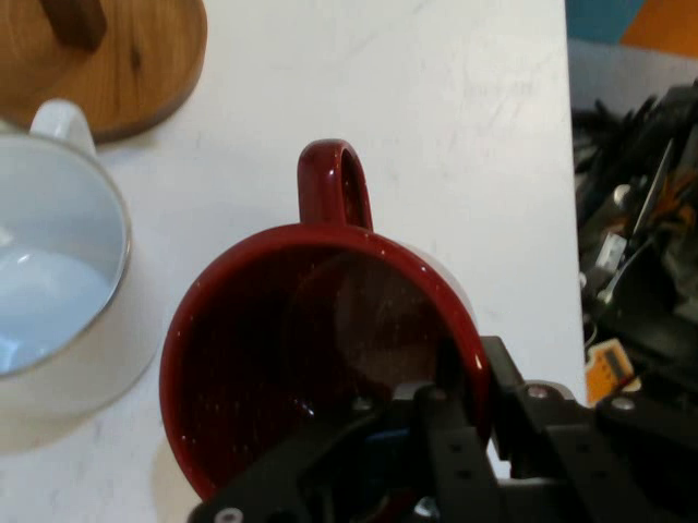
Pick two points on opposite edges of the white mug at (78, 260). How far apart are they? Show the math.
Physical size ≈ 14.4 cm
Edge pixels: (78, 109), (78, 413)
Size in the image = 413 - 109 = 304 px
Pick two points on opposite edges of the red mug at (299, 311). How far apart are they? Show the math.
Physical size ≈ 7.7 cm
Edge pixels: (165, 341), (444, 279)
Size in the image = √((444 - 165)² + (341 - 279)²) = 286 px
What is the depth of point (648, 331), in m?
0.694
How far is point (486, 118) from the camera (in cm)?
41.0
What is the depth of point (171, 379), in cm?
18.1
